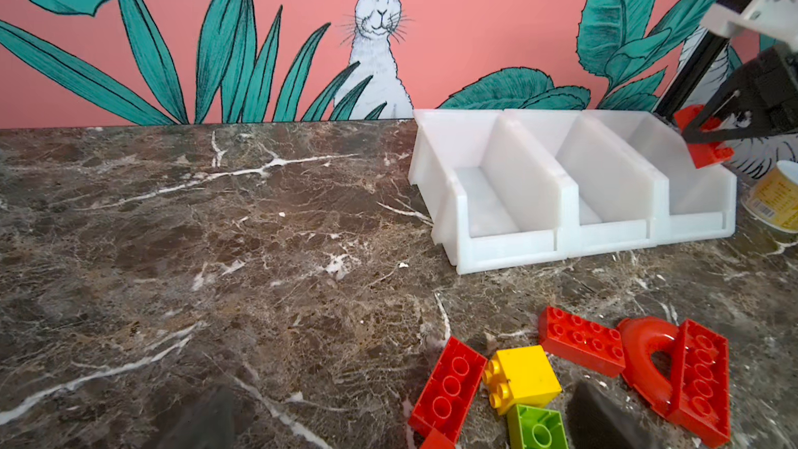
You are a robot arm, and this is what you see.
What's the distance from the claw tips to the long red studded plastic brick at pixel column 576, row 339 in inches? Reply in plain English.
Measured from the fingertips, the long red studded plastic brick at pixel column 576, row 339 is 10.2 inches away.
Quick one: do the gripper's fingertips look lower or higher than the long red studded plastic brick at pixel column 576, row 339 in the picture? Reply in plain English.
The gripper's fingertips are lower in the picture.
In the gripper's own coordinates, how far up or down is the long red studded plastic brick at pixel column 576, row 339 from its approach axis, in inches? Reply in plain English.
In gripper coordinates, the vertical correction needed to align with the long red studded plastic brick at pixel column 576, row 339 is 5.6 inches down.
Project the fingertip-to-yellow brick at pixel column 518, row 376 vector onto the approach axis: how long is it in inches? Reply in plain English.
In the gripper's forward direction, the gap from the tips to the yellow brick at pixel column 518, row 376 measures 4.3 inches.
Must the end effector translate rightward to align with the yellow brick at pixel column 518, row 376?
Yes
